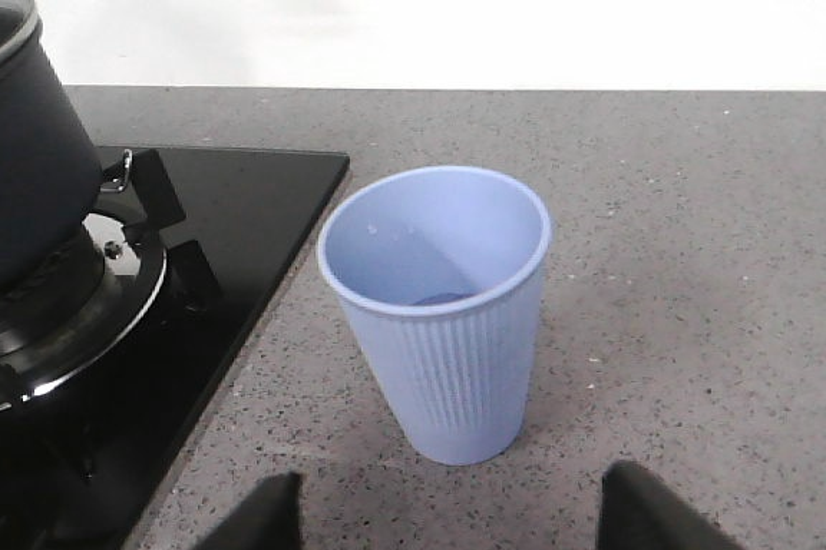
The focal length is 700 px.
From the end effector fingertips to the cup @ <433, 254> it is 179 millimetres.
